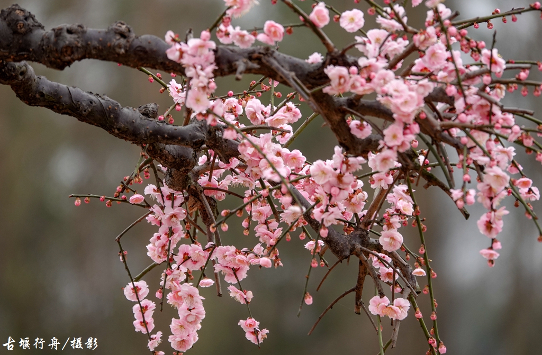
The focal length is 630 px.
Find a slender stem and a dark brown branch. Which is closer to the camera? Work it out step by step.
Slender stem: pixel (425, 259), depth ≈ 61.5 cm
Dark brown branch: pixel (330, 308), depth ≈ 71.1 cm
Depths: 61.5 < 71.1
Closer: slender stem
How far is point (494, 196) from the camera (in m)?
0.54
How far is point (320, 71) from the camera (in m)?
0.58
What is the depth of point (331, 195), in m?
0.62
